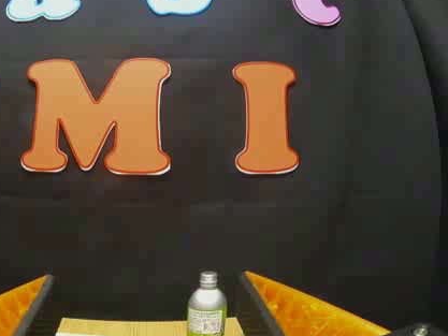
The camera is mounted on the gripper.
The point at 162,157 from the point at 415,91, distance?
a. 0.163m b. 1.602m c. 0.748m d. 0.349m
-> c. 0.748m
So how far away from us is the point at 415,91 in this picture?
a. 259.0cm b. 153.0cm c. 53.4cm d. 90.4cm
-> d. 90.4cm
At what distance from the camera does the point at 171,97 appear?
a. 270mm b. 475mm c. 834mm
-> c. 834mm
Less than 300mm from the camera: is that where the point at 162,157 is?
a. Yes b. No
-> b. No
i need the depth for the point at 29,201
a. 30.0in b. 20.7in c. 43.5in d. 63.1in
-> a. 30.0in
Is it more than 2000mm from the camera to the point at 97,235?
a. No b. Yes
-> a. No
